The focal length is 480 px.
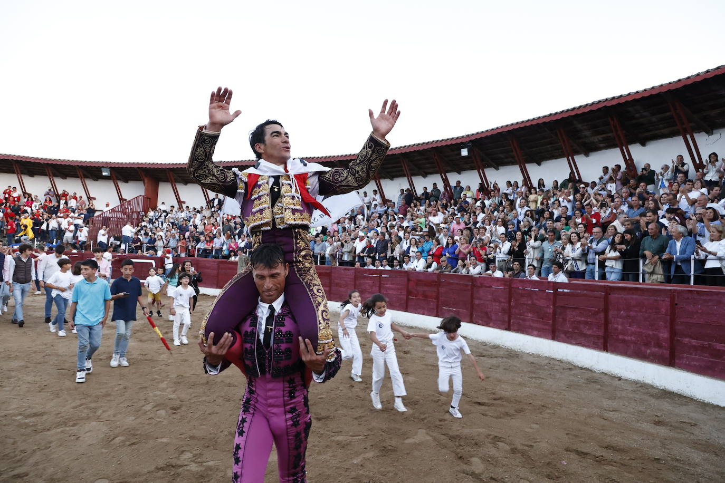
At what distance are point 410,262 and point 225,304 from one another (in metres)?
11.2

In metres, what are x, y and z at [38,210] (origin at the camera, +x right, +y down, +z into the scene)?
(-14.96, -1.45, 22.38)

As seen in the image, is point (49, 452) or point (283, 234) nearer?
point (283, 234)

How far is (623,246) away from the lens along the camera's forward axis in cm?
825

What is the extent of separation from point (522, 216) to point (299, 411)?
1044 cm

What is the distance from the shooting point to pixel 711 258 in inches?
274

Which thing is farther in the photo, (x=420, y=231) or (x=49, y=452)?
(x=420, y=231)

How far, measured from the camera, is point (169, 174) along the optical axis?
25.0m

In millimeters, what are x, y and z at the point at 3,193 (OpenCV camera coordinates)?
(-17195, -2290, 23219)

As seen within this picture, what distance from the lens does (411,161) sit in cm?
1844

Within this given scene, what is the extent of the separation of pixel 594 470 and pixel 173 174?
81.5 ft

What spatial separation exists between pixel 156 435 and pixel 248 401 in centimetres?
284

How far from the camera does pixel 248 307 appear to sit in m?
2.40

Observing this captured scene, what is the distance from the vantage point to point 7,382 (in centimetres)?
646

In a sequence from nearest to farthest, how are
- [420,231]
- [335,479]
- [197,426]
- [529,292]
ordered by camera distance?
1. [335,479]
2. [197,426]
3. [529,292]
4. [420,231]

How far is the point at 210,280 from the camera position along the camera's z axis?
18375 millimetres

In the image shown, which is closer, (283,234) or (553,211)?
(283,234)

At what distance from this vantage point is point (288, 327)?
7.88ft

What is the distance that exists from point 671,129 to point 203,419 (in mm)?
12030

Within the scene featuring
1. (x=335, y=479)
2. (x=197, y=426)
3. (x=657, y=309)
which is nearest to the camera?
(x=335, y=479)

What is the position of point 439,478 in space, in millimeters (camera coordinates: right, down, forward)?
(625, 1917, 3912)

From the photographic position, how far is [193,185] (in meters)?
26.2

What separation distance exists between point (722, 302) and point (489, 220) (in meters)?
6.41
